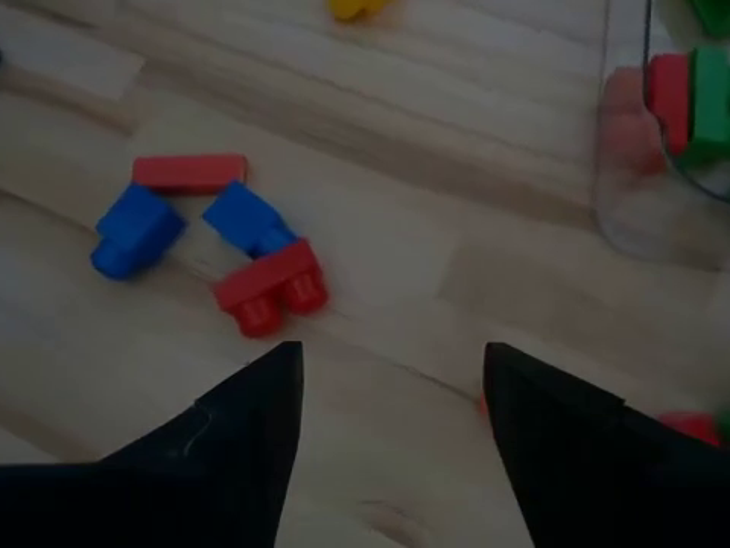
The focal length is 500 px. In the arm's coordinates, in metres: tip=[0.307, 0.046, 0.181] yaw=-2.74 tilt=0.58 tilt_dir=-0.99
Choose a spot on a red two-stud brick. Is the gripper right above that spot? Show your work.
Red two-stud brick: pixel (266, 286)
Where the gripper would land: (407, 373)
Gap right in the picture ≈ -0.079 m
Gap up in the picture ≈ 0.049 m
Picture right, in the arm's axes = (cos(yaw), sin(yaw)) = (cos(-2.74), sin(-2.74)) = (-0.920, -0.391)
Picture up, in the arm's axes = (-sin(yaw), cos(yaw)) = (0.391, -0.920)
Move = gap right × picture right + gap up × picture up = -0.079 × (-0.920, -0.391) + 0.049 × (0.391, -0.920) = (0.092, -0.014) m
Goal = tip + move = (0.307, 0.046) + (0.092, -0.014) = (0.399, 0.032) m
Length of the move = √(0.092² + (-0.014)²) = 0.093 m
Lined up (within 0.02 m)? 0.093 ≥ 0.02, so no
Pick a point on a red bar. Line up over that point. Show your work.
Red bar: pixel (189, 172)
Where the gripper would land: (407, 373)
Gap right in the picture ≈ -0.141 m
Gap up in the picture ≈ 0.131 m
Picture right, in the arm's axes = (cos(yaw), sin(yaw)) = (cos(-2.74), sin(-2.74)) = (-0.920, -0.391)
Picture up, in the arm's axes = (-sin(yaw), cos(yaw)) = (0.391, -0.920)
Move = gap right × picture right + gap up × picture up = -0.141 × (-0.920, -0.391) + 0.131 × (0.391, -0.920) = (0.181, -0.065) m
Goal = tip + move = (0.307, 0.046) + (0.181, -0.065) = (0.488, -0.019) m
Length of the move = √(0.181² + (-0.065)²) = 0.192 m
Lined up before moving (within 0.02 m)? 0.192 ≥ 0.02, so no
